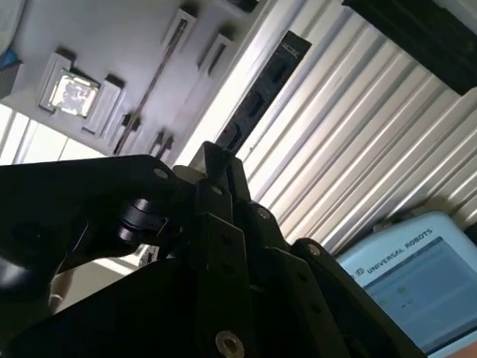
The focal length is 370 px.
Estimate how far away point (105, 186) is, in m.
0.09
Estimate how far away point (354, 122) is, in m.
0.36
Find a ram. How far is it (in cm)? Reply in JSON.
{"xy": [266, 86], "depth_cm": 14.2}
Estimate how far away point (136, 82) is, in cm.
33.2
